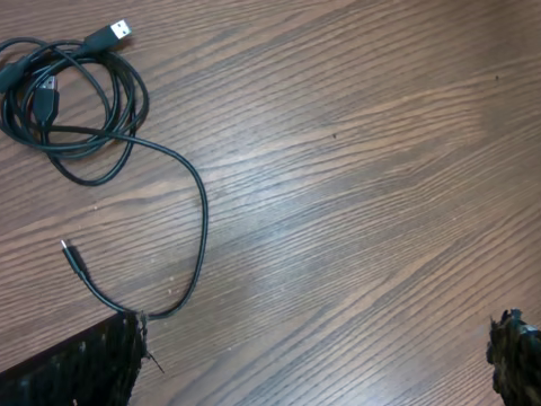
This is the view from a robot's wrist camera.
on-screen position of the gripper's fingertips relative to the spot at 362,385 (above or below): above
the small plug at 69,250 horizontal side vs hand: left
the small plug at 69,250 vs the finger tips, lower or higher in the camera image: higher
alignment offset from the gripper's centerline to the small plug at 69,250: 208 mm to the left; 94 mm down
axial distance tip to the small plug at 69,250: 179 mm
